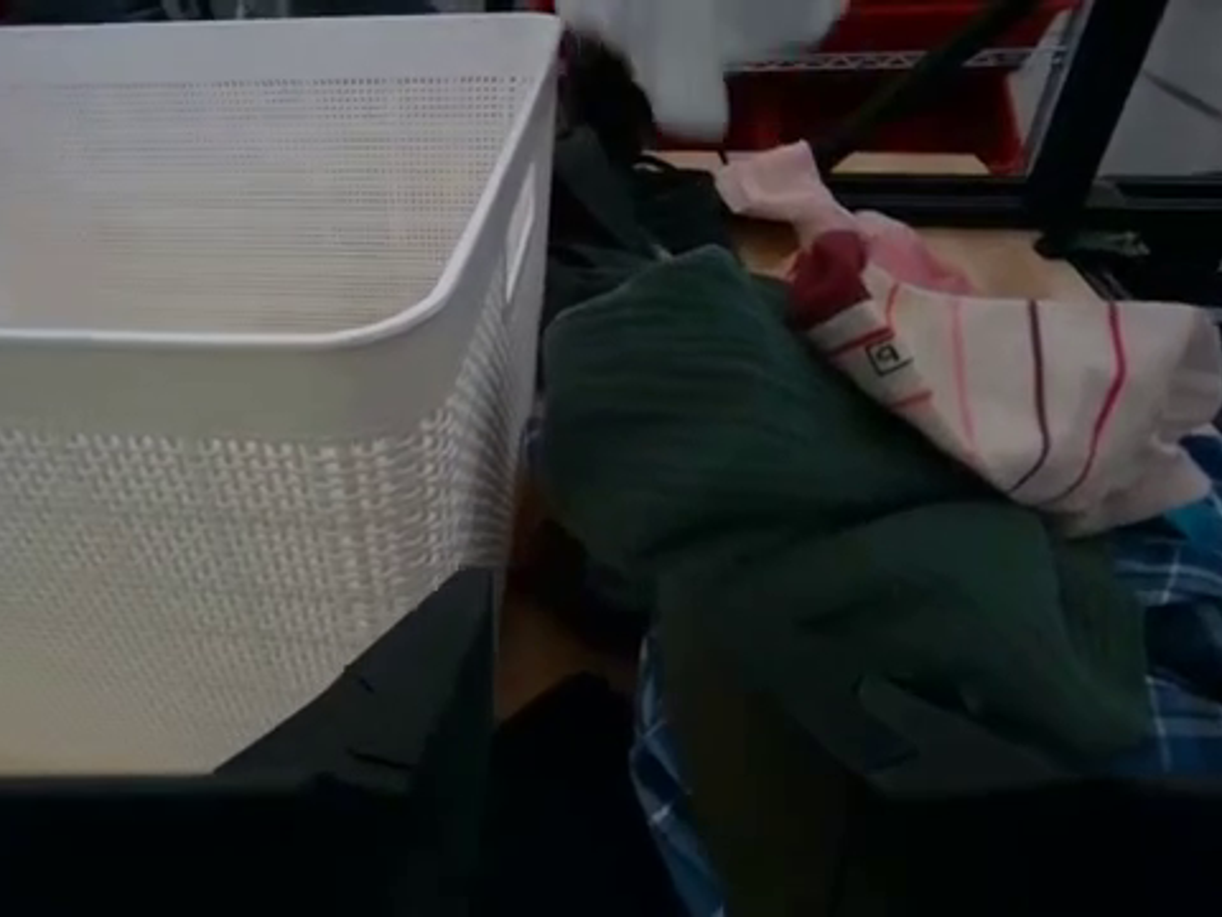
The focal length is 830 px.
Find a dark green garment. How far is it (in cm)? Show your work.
Location: (739, 482)
Opposite edges: (557, 318), (1095, 758)
Apparent span = sqrt((1095 - 557)**2 + (758 - 318)**2) = 695 px
Real span ~ 16.9 cm
Distance = focal length * real span / apparent span = 830 * 16.9 / 695 = 20.2 cm
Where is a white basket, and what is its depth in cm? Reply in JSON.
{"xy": [118, 289], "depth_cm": 47.8}
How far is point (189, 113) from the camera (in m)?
0.413
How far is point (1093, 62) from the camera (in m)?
0.605
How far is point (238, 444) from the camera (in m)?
0.165
